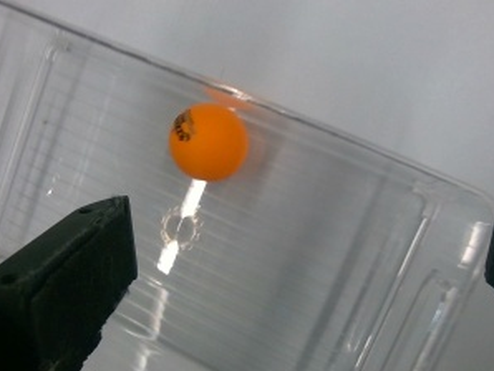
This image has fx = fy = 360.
* **the orange ball width, estimated:** 4cm
* **camera depth of the orange ball:** 17cm
